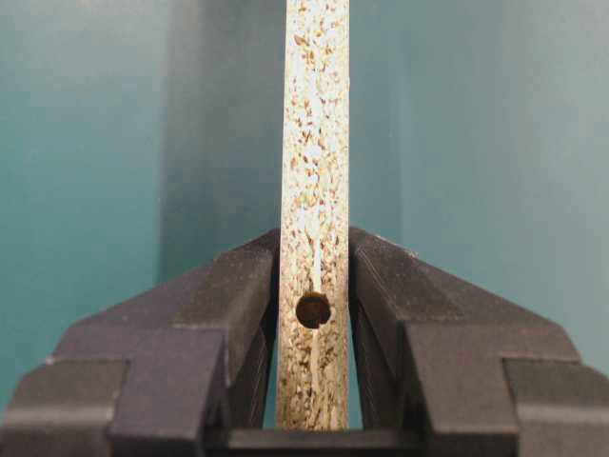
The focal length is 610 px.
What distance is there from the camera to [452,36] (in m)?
0.20

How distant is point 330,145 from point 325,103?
0.46 inches

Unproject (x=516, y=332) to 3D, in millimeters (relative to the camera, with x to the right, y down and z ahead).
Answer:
(30, 15, 81)

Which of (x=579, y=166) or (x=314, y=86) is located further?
(x=579, y=166)

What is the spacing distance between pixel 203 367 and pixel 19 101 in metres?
0.16

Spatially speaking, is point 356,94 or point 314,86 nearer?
point 314,86

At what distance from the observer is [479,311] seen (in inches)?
3.51

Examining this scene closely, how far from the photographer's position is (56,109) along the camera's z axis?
0.659 ft

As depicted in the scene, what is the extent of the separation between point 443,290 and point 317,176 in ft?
0.22

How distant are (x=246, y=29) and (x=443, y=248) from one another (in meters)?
0.10

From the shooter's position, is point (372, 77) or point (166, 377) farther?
point (372, 77)

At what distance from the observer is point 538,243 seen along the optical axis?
19.2cm

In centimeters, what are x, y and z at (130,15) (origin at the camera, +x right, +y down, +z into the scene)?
(-5.6, -7.1, 20.7)

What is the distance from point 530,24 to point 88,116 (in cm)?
15.2

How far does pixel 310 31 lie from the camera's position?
0.547 feet

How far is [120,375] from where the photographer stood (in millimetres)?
74

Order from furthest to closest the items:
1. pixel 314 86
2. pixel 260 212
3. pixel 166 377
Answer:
pixel 260 212 > pixel 314 86 > pixel 166 377

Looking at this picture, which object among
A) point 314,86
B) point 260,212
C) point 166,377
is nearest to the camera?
point 166,377

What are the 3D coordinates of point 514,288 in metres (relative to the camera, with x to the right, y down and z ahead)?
(0.069, 0.020, 0.190)

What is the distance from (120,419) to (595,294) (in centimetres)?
16.6

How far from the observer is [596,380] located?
2.86 inches

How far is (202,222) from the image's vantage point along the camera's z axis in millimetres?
194

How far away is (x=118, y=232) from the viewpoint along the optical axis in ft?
0.64
